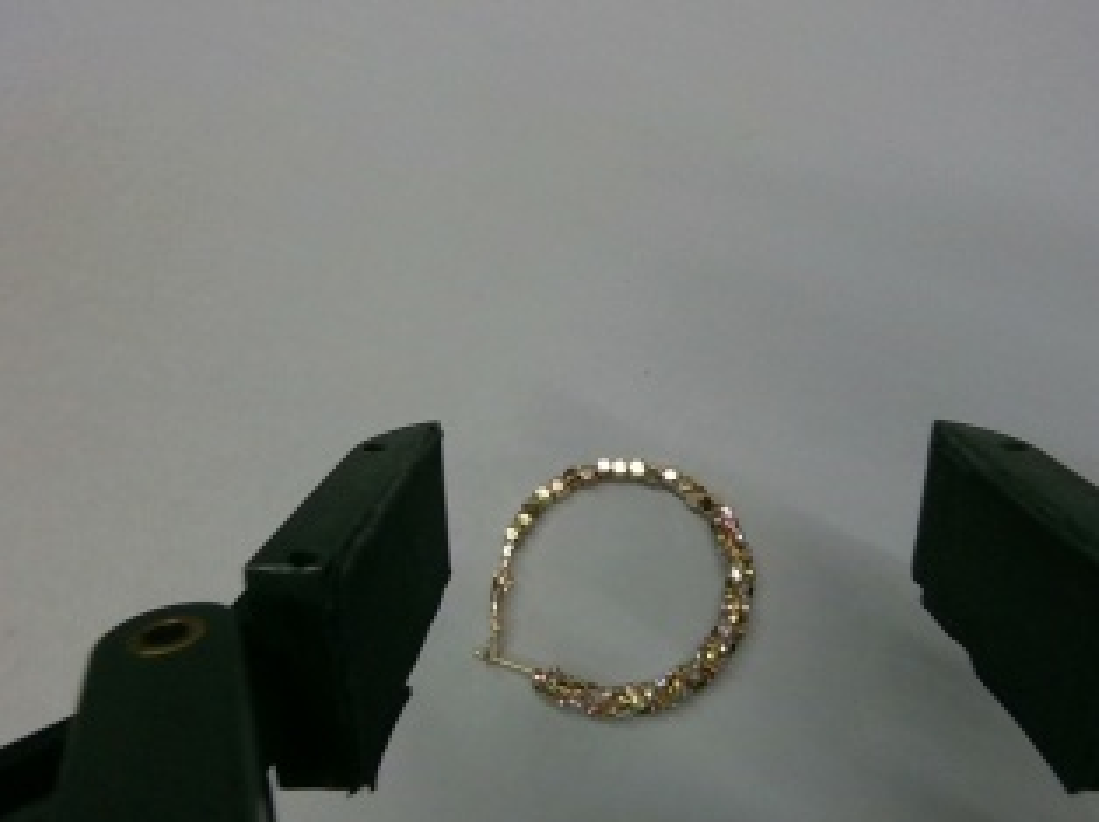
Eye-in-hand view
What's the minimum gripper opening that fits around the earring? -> 4.3 centimeters.
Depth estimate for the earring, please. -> 11.9 centimeters.
